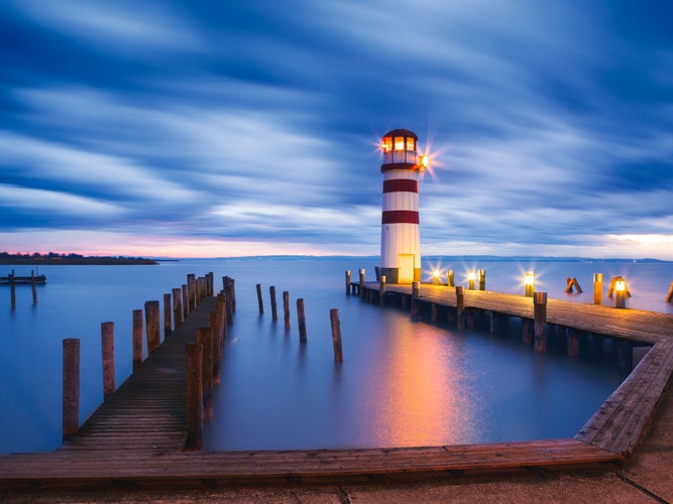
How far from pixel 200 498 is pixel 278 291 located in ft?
139

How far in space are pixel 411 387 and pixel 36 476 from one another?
8716mm

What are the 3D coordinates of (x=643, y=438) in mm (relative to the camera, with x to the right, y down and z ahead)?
(2623, 1601, 4240)

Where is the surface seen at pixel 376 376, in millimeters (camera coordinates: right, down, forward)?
(985, 3040, 12086)

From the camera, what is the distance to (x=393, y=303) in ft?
86.1

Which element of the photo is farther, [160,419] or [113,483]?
[160,419]

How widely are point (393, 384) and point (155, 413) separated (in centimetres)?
632

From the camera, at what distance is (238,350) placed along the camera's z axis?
1573 centimetres

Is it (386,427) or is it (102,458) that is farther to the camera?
(386,427)

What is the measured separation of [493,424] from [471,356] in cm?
555

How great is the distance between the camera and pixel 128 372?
1297 cm

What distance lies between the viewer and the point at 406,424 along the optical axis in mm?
8649

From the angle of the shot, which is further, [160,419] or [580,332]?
[580,332]

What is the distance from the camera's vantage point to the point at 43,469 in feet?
11.8

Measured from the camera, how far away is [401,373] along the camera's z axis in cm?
1253

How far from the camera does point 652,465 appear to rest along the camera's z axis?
3803mm

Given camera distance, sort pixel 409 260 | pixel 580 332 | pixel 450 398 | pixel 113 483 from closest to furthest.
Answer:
pixel 113 483, pixel 450 398, pixel 580 332, pixel 409 260

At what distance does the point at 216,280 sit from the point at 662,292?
177 ft

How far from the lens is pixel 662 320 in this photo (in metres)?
12.3

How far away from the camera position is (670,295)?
29502 mm

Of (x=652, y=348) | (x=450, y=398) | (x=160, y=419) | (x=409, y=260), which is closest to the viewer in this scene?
(x=160, y=419)

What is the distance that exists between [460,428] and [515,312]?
7369 mm

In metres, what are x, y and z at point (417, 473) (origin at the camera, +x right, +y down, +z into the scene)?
(0.58, 1.59, 3.57)
